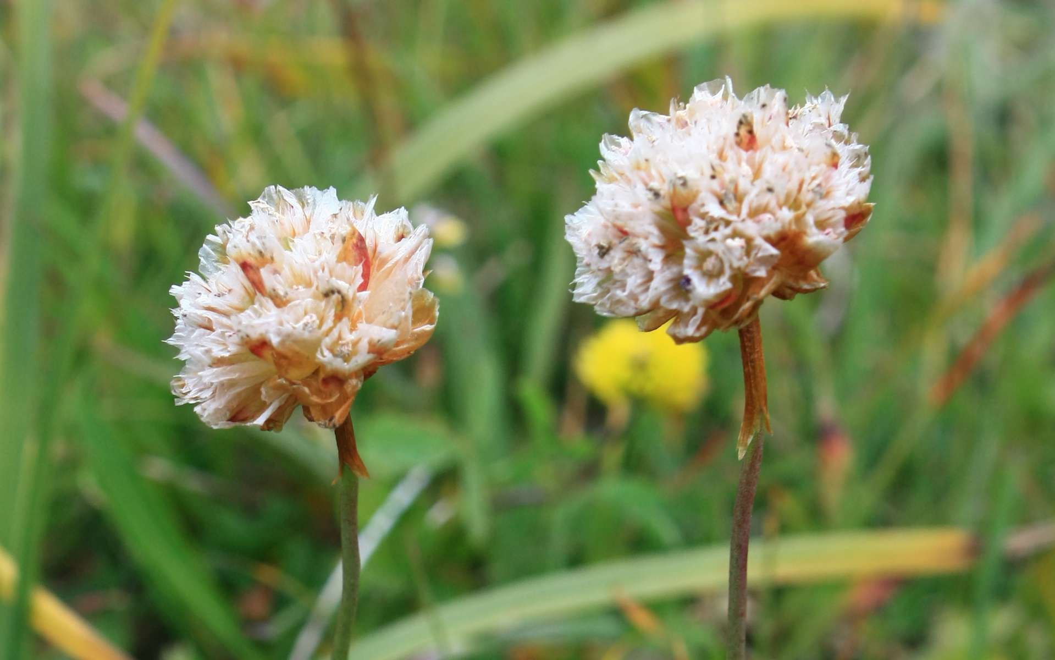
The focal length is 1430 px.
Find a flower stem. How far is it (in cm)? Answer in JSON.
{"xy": [745, 484], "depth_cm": 9.7}
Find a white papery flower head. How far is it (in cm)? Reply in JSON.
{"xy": [717, 209], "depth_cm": 10.0}
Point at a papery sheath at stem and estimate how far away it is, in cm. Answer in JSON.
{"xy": [752, 386], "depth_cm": 9.8}
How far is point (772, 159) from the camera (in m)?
0.10
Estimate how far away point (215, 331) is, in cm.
10.3
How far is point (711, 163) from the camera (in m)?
0.10
